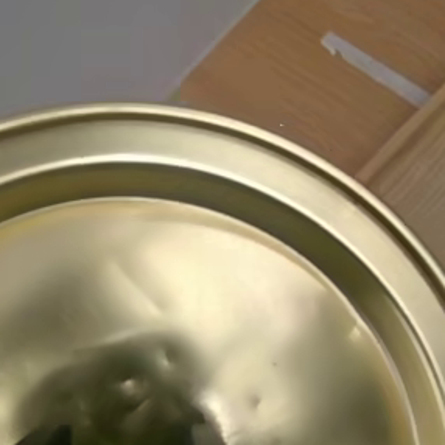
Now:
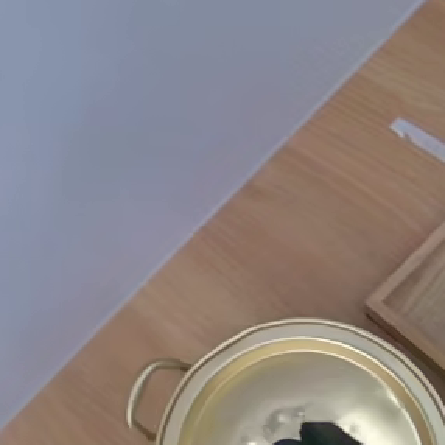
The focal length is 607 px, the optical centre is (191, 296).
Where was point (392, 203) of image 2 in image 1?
[323, 128]
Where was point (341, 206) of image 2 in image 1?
hidden
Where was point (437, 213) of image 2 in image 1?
[372, 140]
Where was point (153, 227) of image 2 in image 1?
hidden
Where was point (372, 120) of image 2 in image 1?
[301, 34]
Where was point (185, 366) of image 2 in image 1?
hidden
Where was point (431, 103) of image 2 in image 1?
[366, 15]
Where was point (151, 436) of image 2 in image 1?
hidden
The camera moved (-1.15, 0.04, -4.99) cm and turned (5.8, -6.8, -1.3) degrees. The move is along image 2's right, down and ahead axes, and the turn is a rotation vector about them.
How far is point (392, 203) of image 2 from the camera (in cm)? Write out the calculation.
Same point in image 1: (323, 128)
Lens distortion: small
Without the rotation = (323, 128) rotated by (-5.8, 6.8, 1.3) degrees = (400, 192)
Shift in y = 192 - 203 = -11 px
Pixels from centre = 192 - 296 = -104 px
Depth = (focal length · move down - pixels from centre · move ahead) / shift = (607 · 0.04 - (-104) · (-4.99)) / (-11) = (24.28 - 518.96) / (-11) = -494.68 / (-11) = 45.0 cm
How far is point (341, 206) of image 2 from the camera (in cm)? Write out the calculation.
Same point in image 1: hidden, so can't triangulate
Estimated depth ≈ 46.0 cm
